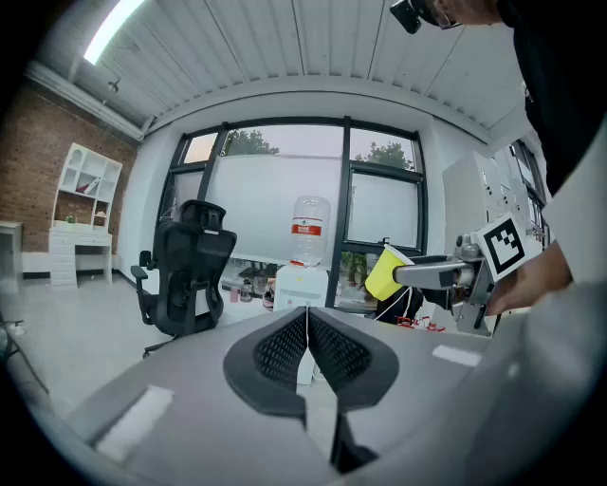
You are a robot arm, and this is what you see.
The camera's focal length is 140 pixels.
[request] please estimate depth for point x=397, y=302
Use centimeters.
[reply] 94.8
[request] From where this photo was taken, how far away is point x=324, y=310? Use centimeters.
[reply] 10.0
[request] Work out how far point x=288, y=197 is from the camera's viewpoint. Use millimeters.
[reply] 1408
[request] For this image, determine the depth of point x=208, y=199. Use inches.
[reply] 58.8
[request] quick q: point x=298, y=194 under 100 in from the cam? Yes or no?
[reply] yes
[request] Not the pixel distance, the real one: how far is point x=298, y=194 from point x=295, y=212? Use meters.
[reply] 0.601
